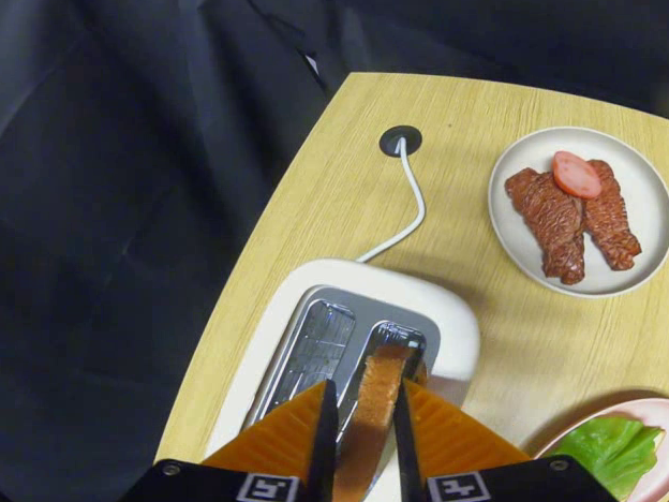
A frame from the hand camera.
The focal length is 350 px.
(1) Give me the depth of the meat plate at column 581, row 211. [centimeters] A rough figure will do. Answer in a sentence.
Solution: From where the picture was taken, the meat plate at column 581, row 211 is about 27 centimeters away.
(2) For this image, determine the depth of the toaster at column 358, row 347. [centimeters] A rough figure will do. Answer in a sentence.
Solution: The toaster at column 358, row 347 sits 18 centimeters from the camera.
(3) Which of the bread slice at column 371, row 416 and point column 353, row 327 is the camera farther from? Answer in a sentence.
Solution: Comparing point column 353, row 327 and the bread slice at column 371, row 416, the more distant object is point column 353, row 327.
(4) how far away is point column 569, row 260 from the camera in this shot
[centimeters] A rough figure will do. Answer in a sentence.
Solution: The range from the camera to point column 569, row 260 is 27 centimeters.
